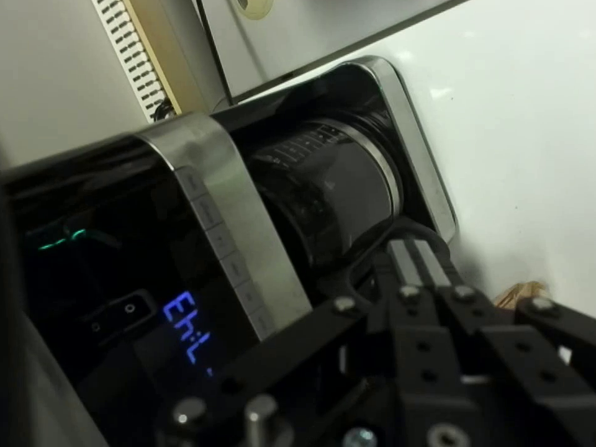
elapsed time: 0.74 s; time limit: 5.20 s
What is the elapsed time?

The elapsed time is 0.74 s.

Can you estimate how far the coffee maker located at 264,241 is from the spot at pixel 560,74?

26.9 cm

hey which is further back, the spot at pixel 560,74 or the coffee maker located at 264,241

The spot at pixel 560,74

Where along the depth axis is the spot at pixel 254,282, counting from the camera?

23.9 cm

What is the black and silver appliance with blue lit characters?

It is a coffee maker.

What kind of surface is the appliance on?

It is on a smooth, glossy white surface.

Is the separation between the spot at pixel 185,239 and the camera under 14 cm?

Nope

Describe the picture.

A tilted close-up shows a black and silver coffee maker with a glass carafe on a white surface, with dark gripper parts in the foreground.

